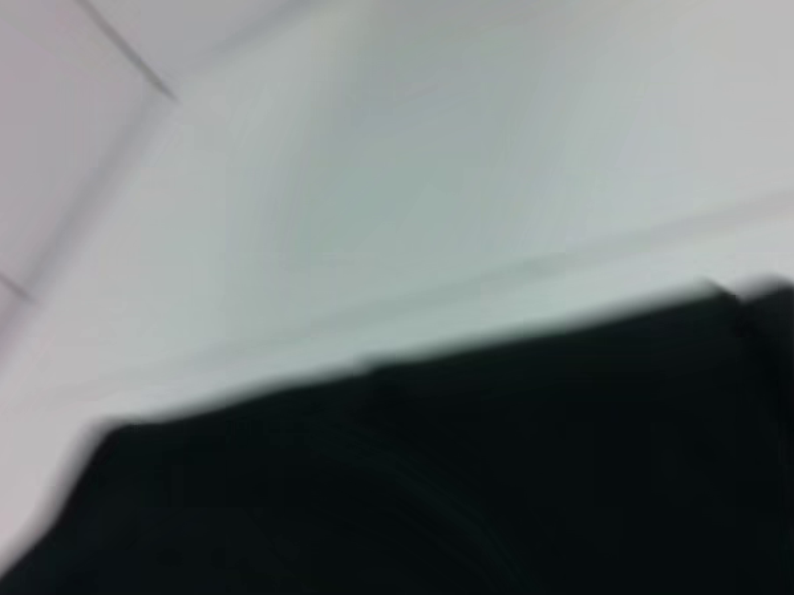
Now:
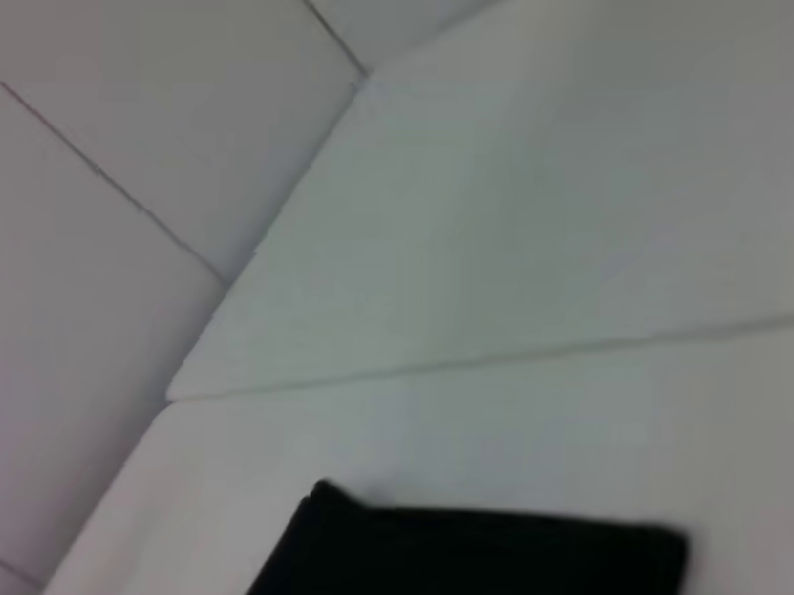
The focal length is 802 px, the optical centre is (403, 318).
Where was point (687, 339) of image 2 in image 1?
[419, 301]
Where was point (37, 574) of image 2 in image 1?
out of view
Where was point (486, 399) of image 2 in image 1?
[257, 370]
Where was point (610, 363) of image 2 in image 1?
[359, 327]
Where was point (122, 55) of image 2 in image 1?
out of view
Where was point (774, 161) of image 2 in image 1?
[496, 158]
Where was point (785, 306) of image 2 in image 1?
[491, 267]
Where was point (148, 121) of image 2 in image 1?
out of view
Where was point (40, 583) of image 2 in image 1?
out of view
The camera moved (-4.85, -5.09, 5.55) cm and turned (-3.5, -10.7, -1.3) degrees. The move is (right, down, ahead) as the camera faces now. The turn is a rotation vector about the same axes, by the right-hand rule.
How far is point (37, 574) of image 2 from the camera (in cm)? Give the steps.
In image 1: out of view, so can't triangulate
Depth ≈ 84.1 cm
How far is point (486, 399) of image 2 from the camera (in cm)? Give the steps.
In image 1: (257, 370)
Lens distortion: small
With the camera's turn undone = (257, 370) rotated by (3.5, 10.7, 1.3) degrees = (408, 319)
Shift in y = 319 − 399 = -80 px
Pixels from centre = 319 − 318 = 1 px
Depth = (focal length × move down − pixels from centre × move ahead) ÷ shift = (802 × (-5.09) − 1 × 5.55) ÷ (-80) = (-4082.18 − 5.55) ÷ (-80) = -4087.73 ÷ (-80) = 51.1 cm
